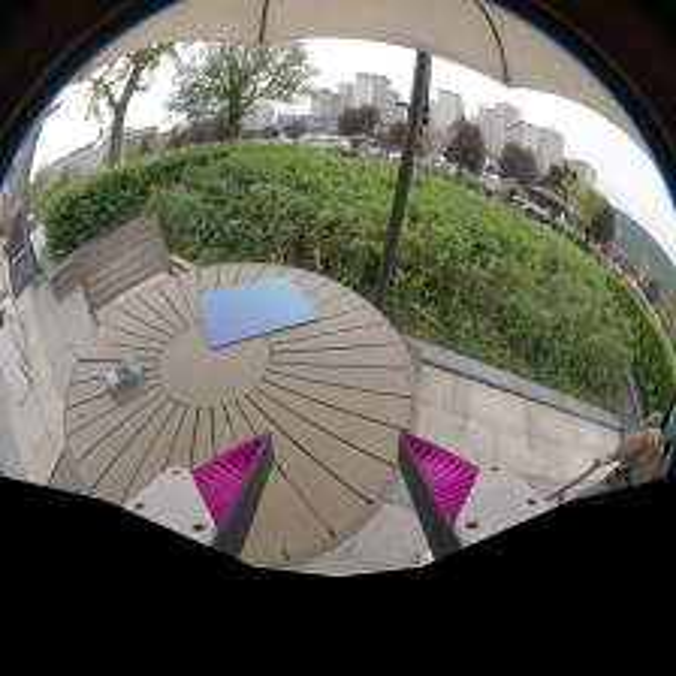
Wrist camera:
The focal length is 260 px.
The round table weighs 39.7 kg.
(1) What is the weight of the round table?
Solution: The round table weighs 39.7 kg.
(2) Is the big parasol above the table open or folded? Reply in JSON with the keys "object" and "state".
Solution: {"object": "parasol", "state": "open"}
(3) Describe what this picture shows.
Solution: A gripper with magenta-lined fingers reaches over a round slatted outdoor table holding a flat blue item and a small green-and-white object, with a hedge, trees and tall buildings beyond.
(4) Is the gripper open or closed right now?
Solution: The gripper is open.
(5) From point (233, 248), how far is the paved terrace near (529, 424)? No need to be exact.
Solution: 2729 millimeters
